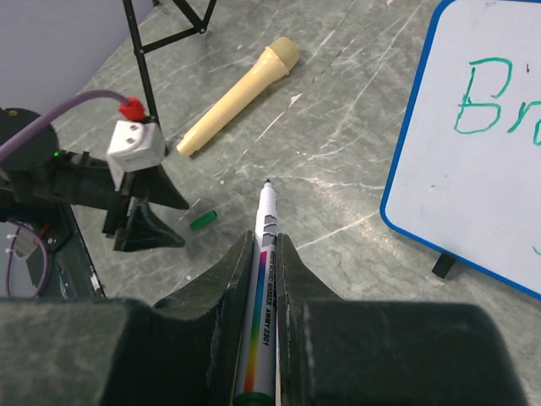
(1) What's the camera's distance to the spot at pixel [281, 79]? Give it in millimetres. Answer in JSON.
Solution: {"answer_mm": 510}
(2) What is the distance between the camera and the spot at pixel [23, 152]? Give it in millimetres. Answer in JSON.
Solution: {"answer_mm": 277}
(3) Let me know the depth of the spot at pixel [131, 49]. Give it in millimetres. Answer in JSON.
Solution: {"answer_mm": 733}
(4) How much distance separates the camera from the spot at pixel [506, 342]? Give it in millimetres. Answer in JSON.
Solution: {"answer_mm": 290}
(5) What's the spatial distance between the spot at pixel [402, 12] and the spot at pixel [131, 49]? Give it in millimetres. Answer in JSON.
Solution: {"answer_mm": 574}
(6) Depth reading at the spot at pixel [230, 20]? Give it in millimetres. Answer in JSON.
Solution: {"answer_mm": 616}
